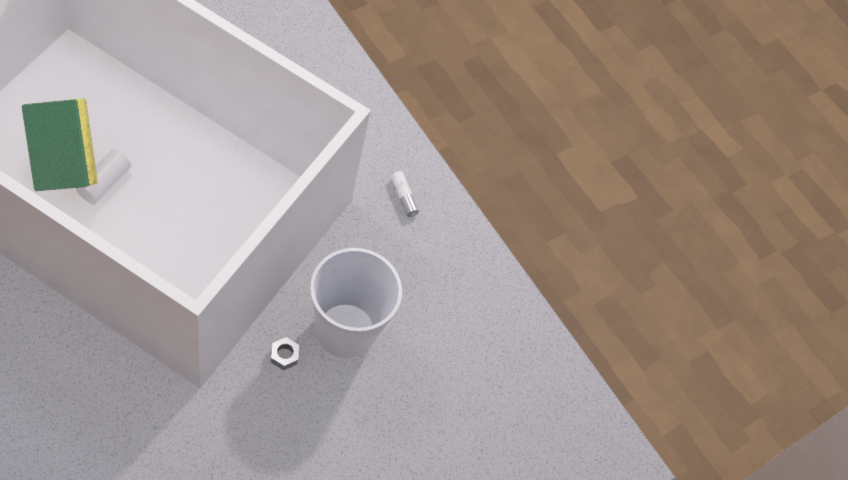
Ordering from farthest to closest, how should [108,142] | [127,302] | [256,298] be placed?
[108,142] → [256,298] → [127,302]

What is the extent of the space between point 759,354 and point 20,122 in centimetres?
156.5

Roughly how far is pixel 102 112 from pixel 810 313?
1.61 m

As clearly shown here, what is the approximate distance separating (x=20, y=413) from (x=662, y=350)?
144.5 cm

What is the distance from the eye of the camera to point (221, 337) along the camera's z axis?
1.03 metres

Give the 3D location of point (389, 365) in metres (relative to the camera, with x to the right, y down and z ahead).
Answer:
(-0.034, 0.124, 1.113)

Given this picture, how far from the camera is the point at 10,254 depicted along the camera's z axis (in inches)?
42.75

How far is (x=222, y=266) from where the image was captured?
1131mm

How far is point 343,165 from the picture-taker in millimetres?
1074

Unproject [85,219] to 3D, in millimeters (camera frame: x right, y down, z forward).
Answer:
(-341, -21, 1131)

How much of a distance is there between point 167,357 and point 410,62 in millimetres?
1487

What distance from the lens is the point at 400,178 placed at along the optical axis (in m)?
1.20

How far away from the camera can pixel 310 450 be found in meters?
1.06

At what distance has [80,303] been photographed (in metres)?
1.08

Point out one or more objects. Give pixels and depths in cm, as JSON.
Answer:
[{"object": "cup", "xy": [353, 300], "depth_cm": 112.5}, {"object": "sponge", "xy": [59, 144], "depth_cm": 108.9}]

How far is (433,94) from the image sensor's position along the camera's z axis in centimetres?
240.9

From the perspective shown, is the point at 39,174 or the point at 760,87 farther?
the point at 760,87

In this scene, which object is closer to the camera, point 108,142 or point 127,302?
point 127,302
